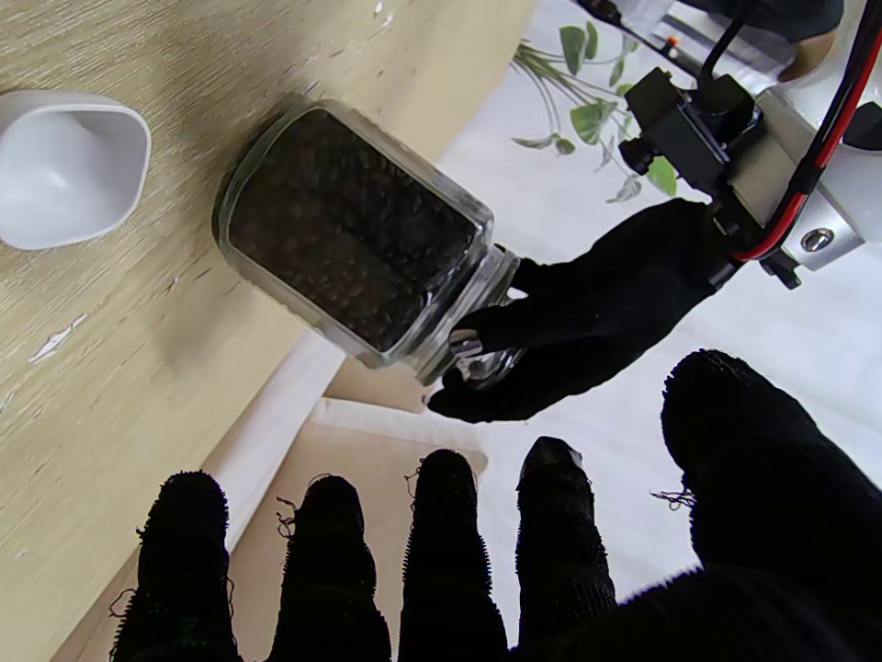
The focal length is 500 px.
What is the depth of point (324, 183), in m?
0.25
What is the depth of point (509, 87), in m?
0.96
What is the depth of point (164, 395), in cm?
34.1
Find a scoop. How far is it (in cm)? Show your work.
Location: (41, 169)
Opposite edges: (4, 94), (4, 242)
Size in the image = 242 - 94 = 148 px
Actual size ≈ 3.7 cm
Distance from the camera = focal length × actual size / size in the image = 500 × 3.7 / 148 = 12.5 cm
